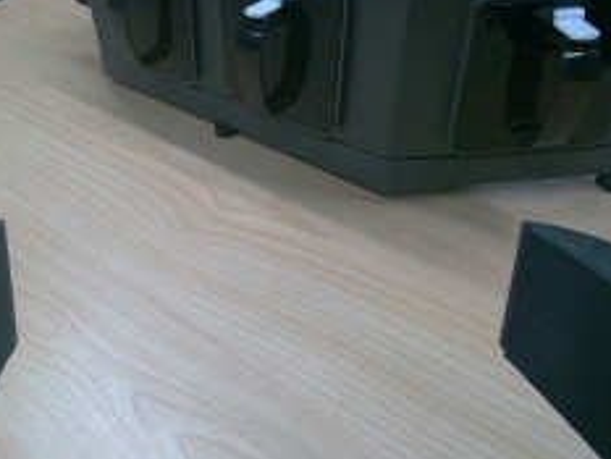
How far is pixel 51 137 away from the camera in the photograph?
371 mm

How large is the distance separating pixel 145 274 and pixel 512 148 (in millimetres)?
194

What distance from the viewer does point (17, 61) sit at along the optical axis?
0.463 m

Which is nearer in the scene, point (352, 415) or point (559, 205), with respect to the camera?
point (352, 415)

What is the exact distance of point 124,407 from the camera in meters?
0.221

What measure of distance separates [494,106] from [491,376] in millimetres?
126

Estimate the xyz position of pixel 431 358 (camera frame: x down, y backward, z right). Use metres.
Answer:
(0.052, -0.247, 0.050)

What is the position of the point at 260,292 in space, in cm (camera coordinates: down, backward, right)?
(3.0, -27.1, -2.2)

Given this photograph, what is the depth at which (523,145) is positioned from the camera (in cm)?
30.1

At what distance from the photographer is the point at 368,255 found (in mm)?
293

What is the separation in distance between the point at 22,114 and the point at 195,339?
10.08 inches

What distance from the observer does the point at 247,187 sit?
0.333 m

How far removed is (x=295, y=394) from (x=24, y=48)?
1.401 ft

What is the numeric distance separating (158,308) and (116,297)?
0.88 inches

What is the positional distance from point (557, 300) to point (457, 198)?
0.240 metres

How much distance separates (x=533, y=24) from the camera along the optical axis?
0.856ft

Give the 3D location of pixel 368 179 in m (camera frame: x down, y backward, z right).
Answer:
(-0.027, -0.319, 0.032)

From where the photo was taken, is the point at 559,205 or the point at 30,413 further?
the point at 559,205

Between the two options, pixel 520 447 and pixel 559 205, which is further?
pixel 559 205

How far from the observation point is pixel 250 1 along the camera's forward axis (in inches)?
11.60

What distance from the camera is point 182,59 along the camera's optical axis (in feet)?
1.150
